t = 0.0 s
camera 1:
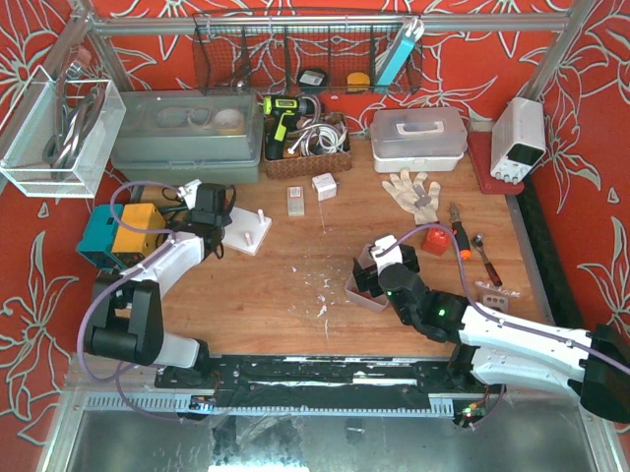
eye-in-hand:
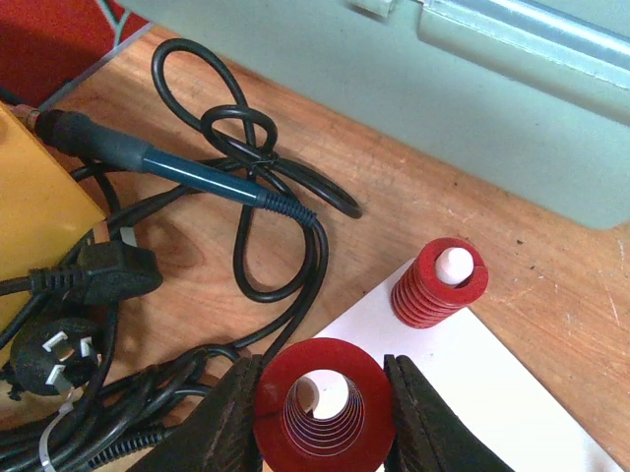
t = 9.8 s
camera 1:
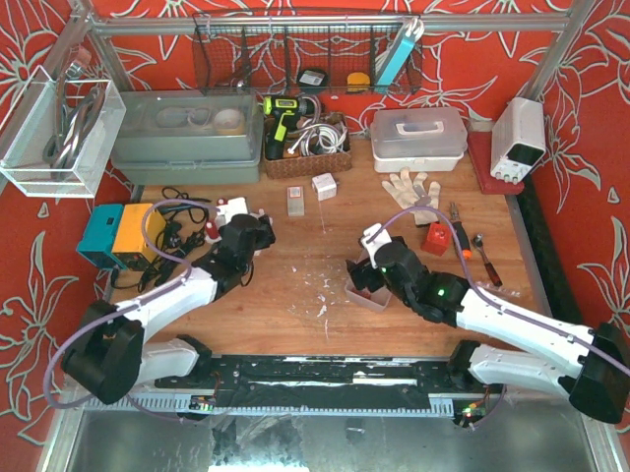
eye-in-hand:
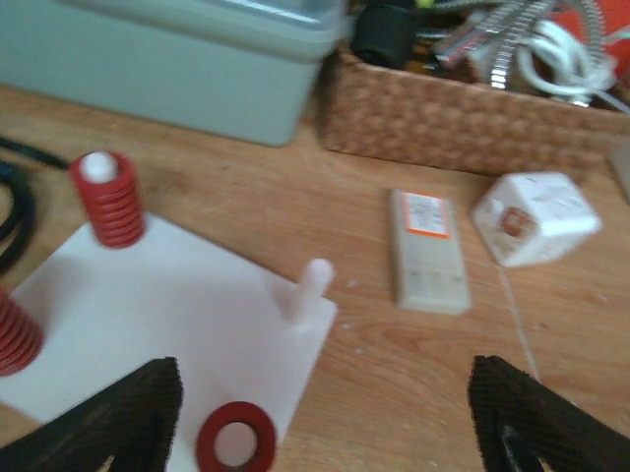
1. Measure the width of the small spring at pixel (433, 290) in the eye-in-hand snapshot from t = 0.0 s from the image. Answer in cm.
2.9 centimetres
